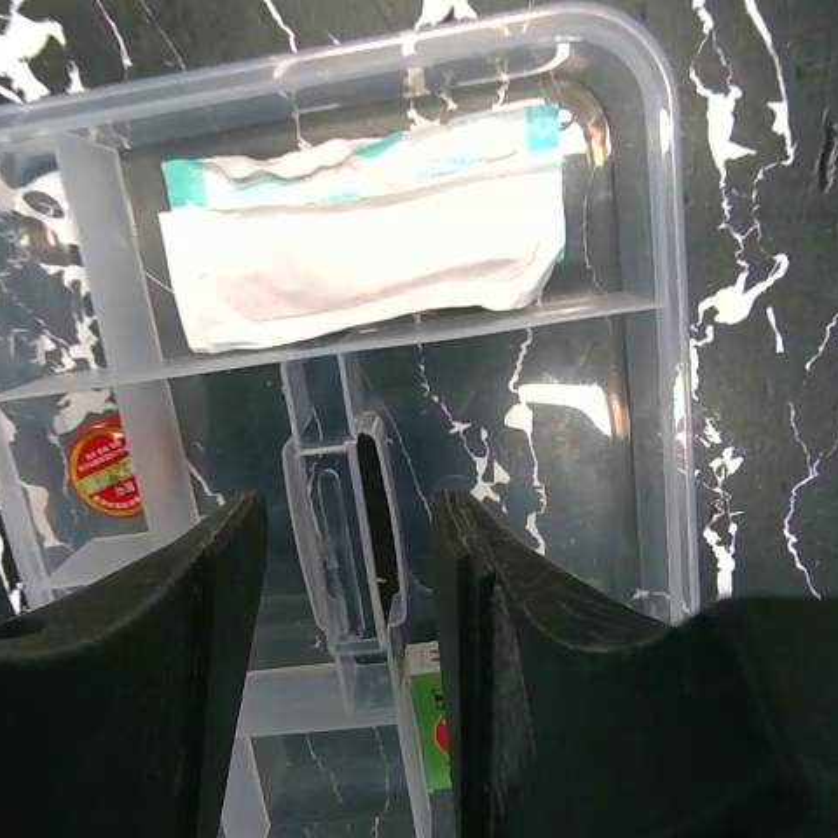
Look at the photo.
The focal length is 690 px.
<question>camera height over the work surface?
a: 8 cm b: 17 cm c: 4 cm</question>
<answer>b</answer>
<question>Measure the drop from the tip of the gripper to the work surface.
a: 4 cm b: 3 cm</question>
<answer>b</answer>
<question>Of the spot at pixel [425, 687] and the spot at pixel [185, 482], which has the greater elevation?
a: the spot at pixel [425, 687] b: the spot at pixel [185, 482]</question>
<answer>a</answer>
